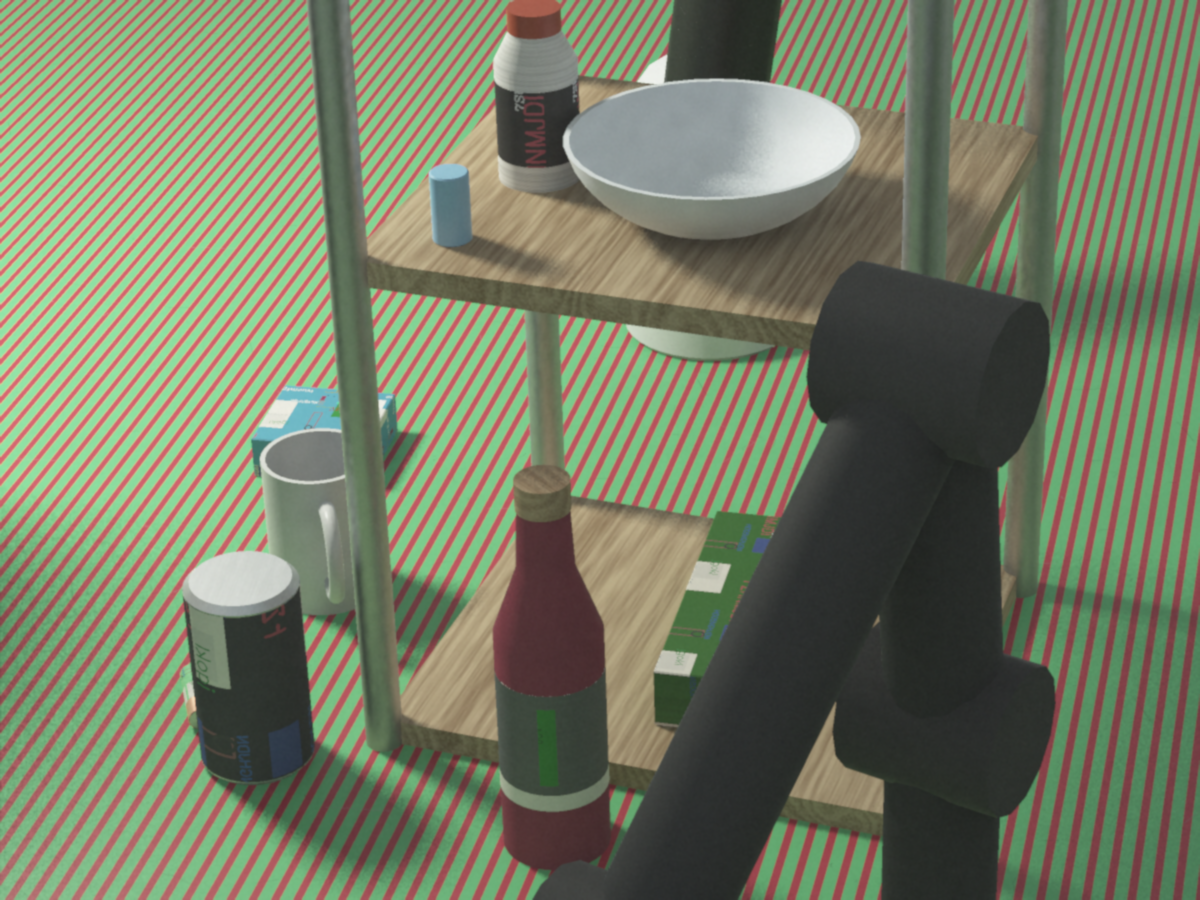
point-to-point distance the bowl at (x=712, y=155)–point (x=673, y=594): 0.31 m
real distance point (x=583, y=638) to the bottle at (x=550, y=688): 0.03 m
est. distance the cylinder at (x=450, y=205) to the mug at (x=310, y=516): 0.31 m
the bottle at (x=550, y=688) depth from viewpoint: 1.59 m
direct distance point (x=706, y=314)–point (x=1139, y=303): 0.76 m
